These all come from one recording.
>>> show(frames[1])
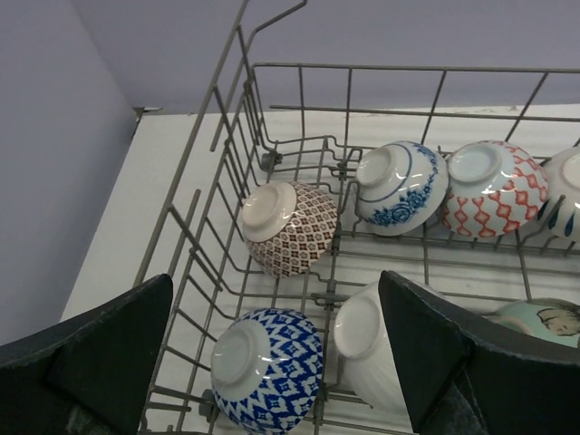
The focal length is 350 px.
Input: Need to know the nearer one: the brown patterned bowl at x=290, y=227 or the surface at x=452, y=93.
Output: The brown patterned bowl at x=290, y=227.
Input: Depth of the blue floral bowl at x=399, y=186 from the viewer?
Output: 14.9 inches.
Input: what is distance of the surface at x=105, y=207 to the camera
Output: 21.2 inches.
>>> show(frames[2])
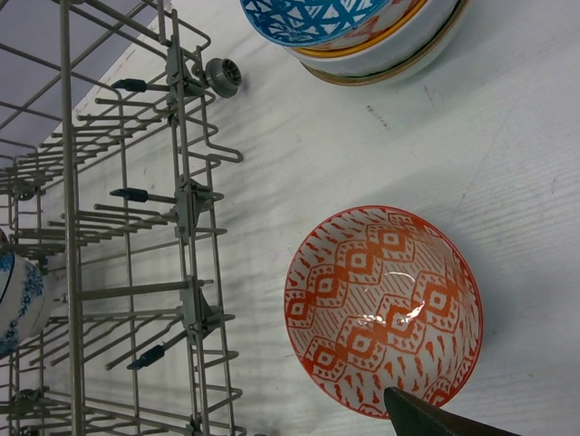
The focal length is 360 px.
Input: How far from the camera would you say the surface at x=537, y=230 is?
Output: 7.2 inches.
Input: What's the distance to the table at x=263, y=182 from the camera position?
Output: 11.3 inches.
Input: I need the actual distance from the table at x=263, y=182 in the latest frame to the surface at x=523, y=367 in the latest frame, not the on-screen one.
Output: 8.2 inches.
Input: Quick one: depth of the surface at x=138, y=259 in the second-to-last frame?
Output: 19.2 inches.
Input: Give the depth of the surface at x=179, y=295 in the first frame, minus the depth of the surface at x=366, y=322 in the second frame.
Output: 3.2 inches.
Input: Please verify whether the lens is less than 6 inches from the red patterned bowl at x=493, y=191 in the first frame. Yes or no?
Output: No.
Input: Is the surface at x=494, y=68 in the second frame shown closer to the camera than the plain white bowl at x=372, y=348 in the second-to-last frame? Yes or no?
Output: Yes.
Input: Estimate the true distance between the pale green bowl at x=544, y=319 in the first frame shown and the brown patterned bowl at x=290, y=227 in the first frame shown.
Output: 9.3 inches.
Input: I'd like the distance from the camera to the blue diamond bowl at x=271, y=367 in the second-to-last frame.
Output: 11.3 inches.
